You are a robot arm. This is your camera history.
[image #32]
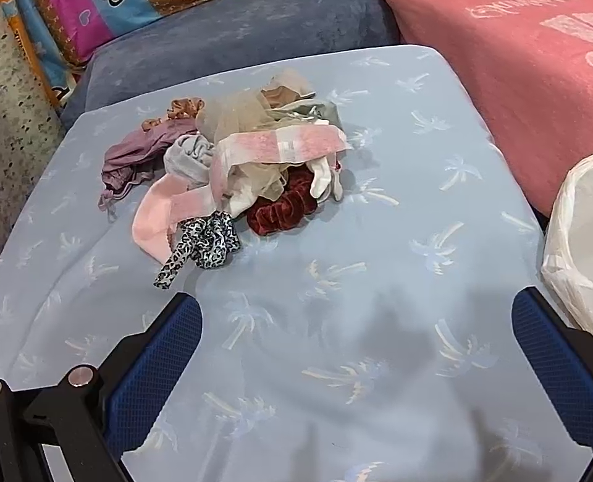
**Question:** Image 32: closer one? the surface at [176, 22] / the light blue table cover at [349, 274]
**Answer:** the light blue table cover at [349, 274]

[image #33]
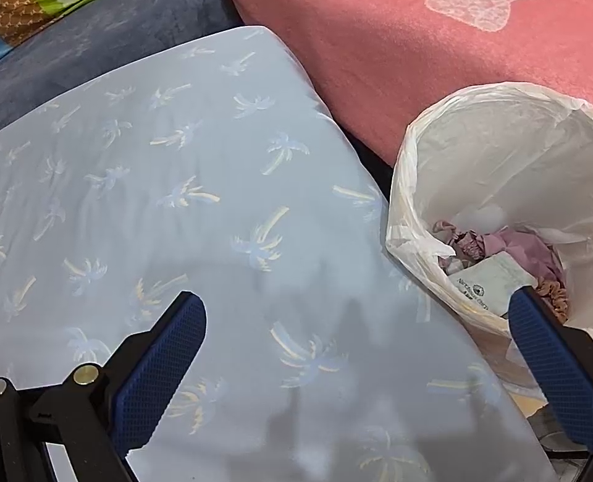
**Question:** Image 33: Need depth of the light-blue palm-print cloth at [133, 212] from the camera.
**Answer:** roughly 323 millimeters

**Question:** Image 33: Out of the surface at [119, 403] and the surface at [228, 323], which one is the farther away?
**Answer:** the surface at [228, 323]

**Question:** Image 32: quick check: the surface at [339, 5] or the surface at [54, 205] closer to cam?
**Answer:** the surface at [54, 205]

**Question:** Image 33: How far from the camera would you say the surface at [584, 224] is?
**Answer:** roughly 334 millimeters

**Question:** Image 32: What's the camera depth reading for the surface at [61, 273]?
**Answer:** roughly 389 millimeters

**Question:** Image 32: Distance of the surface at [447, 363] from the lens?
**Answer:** roughly 246 millimeters

